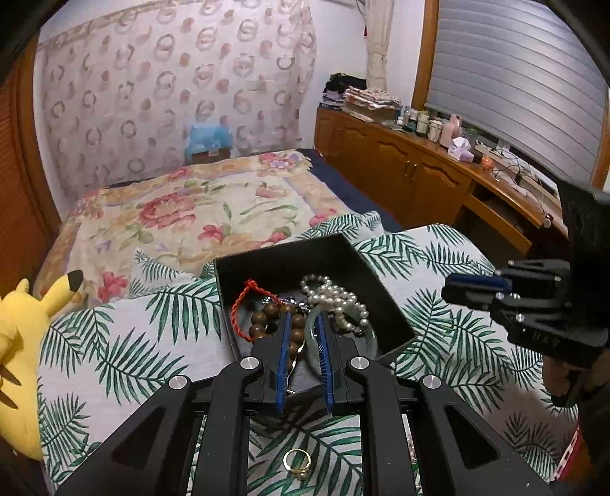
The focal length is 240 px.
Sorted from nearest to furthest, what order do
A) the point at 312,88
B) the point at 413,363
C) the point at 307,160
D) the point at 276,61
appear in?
the point at 413,363 < the point at 307,160 < the point at 276,61 < the point at 312,88

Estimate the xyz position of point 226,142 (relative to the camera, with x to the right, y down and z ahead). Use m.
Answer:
(-0.623, -0.938, 1.631)

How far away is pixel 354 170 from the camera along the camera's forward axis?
1.709 meters

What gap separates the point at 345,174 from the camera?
1837 millimetres

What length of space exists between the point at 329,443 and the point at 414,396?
12.5 cm

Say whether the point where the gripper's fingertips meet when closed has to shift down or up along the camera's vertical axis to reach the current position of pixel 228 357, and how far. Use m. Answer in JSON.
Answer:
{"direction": "down", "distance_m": 0.051}

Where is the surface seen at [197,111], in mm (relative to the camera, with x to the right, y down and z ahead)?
(-837, -1150, 1421)

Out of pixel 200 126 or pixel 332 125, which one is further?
pixel 332 125

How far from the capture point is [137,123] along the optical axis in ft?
3.951

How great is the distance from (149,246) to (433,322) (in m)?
0.808

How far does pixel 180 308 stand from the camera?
0.705 ft

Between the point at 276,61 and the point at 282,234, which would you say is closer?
the point at 282,234

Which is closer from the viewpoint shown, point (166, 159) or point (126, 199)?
point (126, 199)

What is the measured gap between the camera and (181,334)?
19.5 cm

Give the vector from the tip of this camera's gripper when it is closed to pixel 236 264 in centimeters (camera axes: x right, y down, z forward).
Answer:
(-5.9, -3.1, 7.0)

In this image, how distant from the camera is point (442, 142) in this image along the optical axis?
1.194 m

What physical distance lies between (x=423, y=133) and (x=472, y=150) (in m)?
0.410

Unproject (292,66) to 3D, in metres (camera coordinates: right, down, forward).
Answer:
(-0.099, -1.583, 1.435)

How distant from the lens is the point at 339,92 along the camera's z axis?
1592 millimetres

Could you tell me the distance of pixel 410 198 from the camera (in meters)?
1.313

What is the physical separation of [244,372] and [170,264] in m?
0.647

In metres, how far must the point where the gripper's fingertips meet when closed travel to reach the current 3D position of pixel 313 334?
0.058

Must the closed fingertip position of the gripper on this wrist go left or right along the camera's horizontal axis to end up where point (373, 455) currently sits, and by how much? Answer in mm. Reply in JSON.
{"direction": "right", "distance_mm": 17}

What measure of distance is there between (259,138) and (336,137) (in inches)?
25.82

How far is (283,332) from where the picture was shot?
0.102 metres

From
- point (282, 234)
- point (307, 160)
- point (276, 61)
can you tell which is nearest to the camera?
point (282, 234)

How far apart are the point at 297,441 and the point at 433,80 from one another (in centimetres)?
208.6
